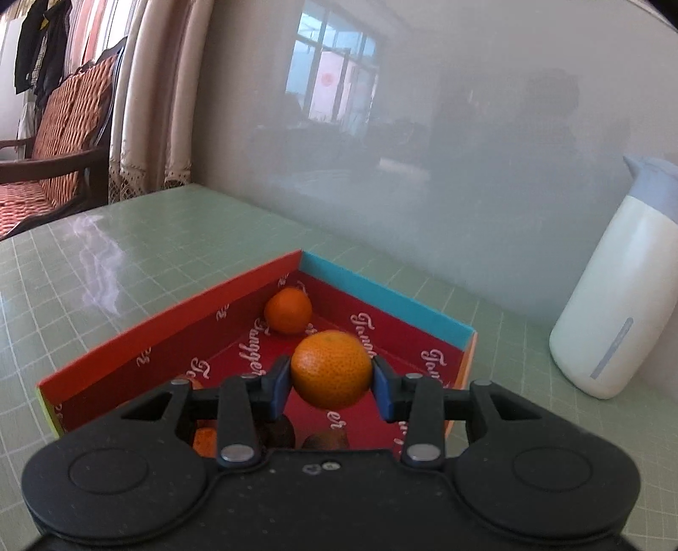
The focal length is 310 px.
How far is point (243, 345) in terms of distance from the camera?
24.1 cm

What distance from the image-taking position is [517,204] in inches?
13.53

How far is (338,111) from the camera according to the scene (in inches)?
16.84

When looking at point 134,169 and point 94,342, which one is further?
point 134,169

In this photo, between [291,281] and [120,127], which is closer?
[291,281]

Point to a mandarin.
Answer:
(332,370)

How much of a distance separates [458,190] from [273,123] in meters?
0.331

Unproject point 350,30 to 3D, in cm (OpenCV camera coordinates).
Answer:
(3.1, -39.8, 36.6)

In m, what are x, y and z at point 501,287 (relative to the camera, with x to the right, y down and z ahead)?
(0.235, -0.001, 0.389)

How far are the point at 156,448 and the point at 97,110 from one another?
90.6 cm

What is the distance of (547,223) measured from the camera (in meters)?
0.328

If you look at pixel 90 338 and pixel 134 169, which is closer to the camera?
pixel 90 338

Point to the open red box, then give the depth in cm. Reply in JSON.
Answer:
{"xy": [169, 334], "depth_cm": 18.0}

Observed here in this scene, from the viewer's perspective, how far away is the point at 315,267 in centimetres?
27.9

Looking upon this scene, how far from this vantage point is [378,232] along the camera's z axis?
18.31 inches

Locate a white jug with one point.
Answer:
(618, 305)

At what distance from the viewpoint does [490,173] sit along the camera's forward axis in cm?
35.0

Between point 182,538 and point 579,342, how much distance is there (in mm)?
362

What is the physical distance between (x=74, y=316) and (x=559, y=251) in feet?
1.794

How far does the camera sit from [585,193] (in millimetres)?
286
